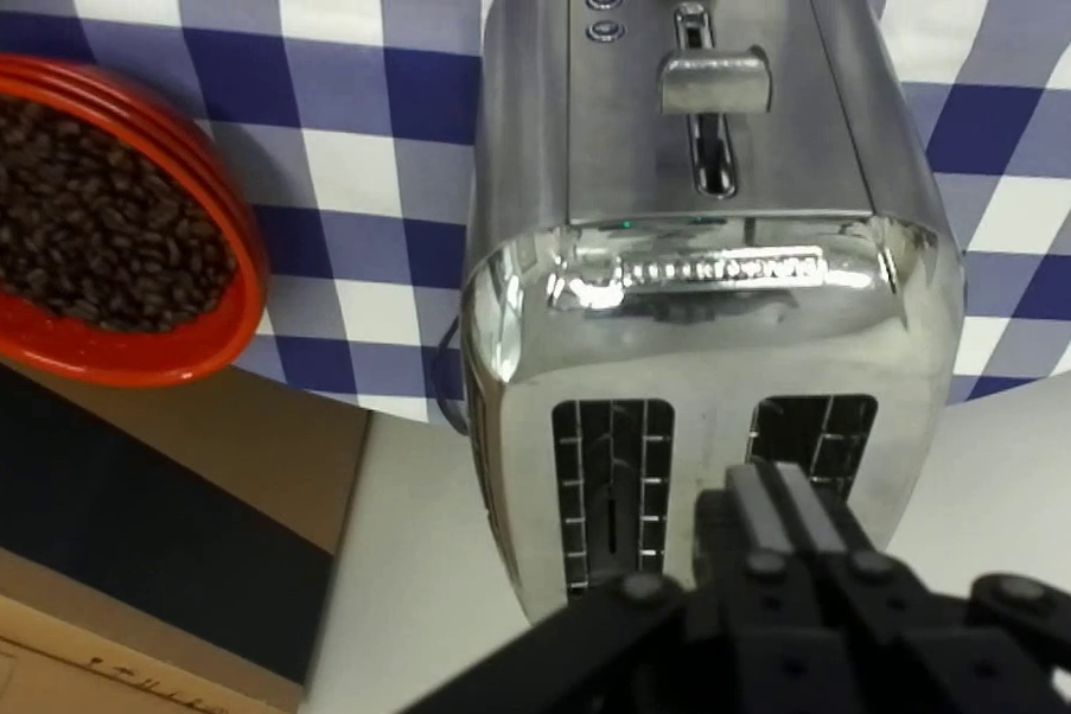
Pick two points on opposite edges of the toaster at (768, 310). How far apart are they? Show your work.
Actual size ~ 13.9 cm
Edges: (460, 310), (962, 310)
Size in pixels = 962 - 460 = 502 px
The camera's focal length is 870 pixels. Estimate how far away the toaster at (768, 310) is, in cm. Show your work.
Depth = focal length * actual size / size in pixels = 870 * 13.9 / 502 = 24.1 cm
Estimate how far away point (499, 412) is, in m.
0.249
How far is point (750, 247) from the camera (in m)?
0.228
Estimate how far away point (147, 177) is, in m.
0.366
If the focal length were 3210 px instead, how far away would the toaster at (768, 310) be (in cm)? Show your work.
Depth = focal length * actual size / size in pixels = 3210 * 13.9 / 502 = 88.9 cm
